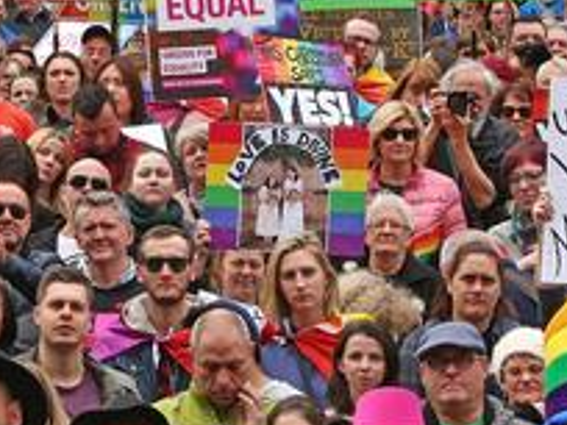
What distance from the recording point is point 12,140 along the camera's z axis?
1648cm

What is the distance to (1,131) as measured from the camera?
1778 cm

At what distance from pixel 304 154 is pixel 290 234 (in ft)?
1.54

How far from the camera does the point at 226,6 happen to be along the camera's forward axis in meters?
18.6

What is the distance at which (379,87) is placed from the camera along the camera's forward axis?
69.3ft

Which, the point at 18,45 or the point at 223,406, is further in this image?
the point at 18,45

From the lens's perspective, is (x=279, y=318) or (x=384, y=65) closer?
(x=279, y=318)

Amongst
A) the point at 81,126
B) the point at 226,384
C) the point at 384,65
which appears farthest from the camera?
the point at 384,65

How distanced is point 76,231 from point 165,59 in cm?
384

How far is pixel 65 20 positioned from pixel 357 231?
7443 mm

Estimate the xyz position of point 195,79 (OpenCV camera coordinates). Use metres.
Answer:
(-0.37, -0.57, 18.43)

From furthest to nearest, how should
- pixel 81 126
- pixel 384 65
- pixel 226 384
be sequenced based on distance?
pixel 384 65
pixel 81 126
pixel 226 384

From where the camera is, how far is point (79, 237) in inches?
573

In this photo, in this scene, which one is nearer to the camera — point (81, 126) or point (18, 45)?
point (81, 126)

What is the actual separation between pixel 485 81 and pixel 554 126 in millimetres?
3010

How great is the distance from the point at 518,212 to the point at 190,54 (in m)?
2.39

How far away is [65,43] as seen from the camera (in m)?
22.5

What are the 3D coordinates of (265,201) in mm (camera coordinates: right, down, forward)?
(-66, -41, 15841)

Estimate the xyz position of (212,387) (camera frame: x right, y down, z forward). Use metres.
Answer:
(-0.21, 0.51, 12.64)

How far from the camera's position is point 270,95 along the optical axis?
17930 millimetres

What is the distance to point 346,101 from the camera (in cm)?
1809

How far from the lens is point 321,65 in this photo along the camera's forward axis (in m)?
18.4

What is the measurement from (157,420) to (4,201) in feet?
14.8
